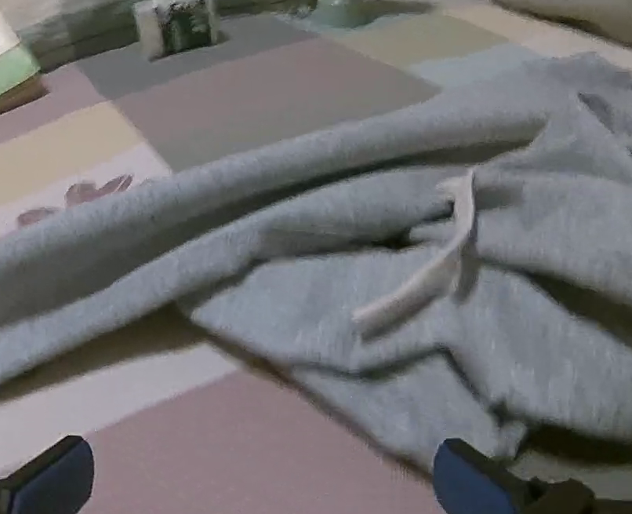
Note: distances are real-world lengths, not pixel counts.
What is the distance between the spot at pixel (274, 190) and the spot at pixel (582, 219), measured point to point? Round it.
Around 14 cm.
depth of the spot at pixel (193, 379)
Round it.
Around 24 cm.
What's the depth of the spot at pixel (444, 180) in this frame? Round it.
Around 29 cm.
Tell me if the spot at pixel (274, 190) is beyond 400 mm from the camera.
No.
